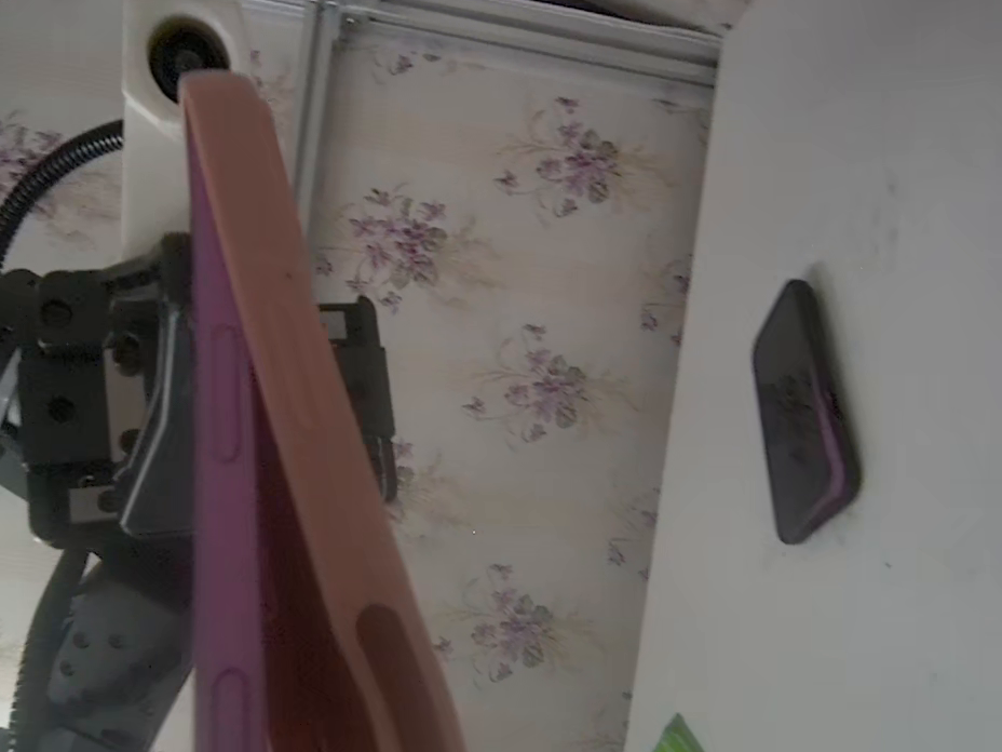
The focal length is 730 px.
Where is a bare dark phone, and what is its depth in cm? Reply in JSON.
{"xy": [810, 454], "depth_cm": 42.0}
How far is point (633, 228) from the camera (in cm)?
75.0
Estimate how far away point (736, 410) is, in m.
0.549
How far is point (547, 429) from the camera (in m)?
0.749
